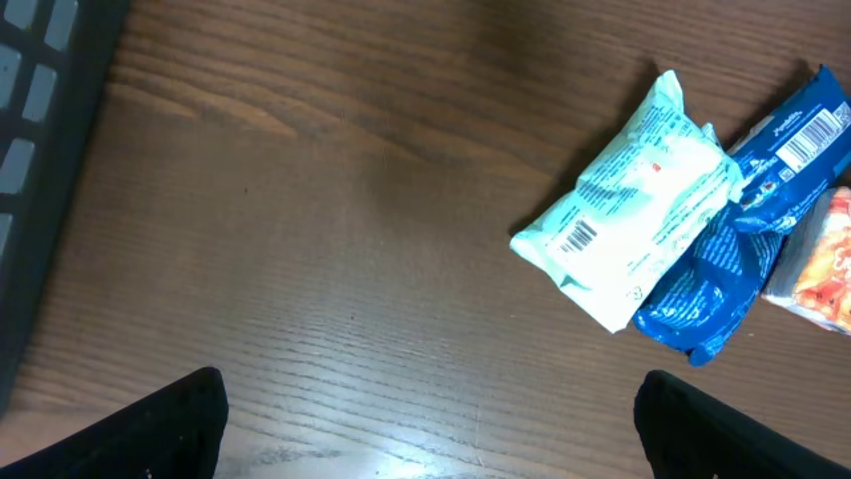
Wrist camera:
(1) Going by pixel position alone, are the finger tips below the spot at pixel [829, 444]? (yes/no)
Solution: No.
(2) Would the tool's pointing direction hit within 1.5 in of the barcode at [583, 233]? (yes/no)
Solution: No.
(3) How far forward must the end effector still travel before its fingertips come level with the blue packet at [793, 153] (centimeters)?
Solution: 16.6 cm.
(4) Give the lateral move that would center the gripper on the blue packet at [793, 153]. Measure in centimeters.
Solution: 20.4 cm right.
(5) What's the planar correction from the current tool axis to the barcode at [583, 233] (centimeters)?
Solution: 8.6 cm right; 3.0 cm down.
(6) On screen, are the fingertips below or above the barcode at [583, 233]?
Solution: Below.
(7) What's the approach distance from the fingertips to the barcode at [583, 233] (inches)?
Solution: 5.8 in.
